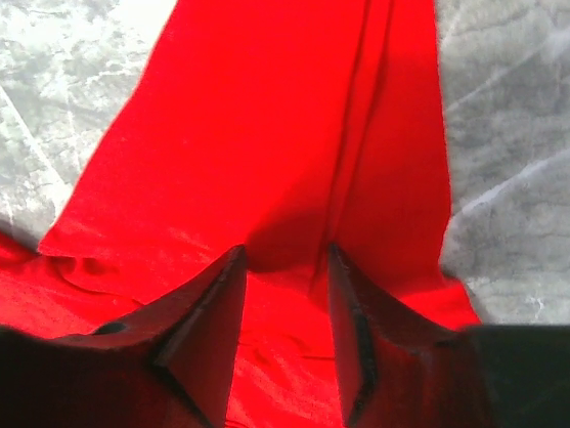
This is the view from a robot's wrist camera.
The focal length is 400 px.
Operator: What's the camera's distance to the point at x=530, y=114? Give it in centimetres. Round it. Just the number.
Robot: 10
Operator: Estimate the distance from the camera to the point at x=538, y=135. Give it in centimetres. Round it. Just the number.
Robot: 11
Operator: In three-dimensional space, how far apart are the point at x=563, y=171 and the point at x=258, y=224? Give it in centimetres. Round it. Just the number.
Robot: 10
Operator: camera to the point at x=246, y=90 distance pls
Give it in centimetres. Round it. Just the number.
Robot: 12
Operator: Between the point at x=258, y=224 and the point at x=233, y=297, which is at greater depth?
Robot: point at x=258, y=224
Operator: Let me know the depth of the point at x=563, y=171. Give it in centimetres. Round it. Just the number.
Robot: 11
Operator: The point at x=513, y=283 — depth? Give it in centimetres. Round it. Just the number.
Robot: 13
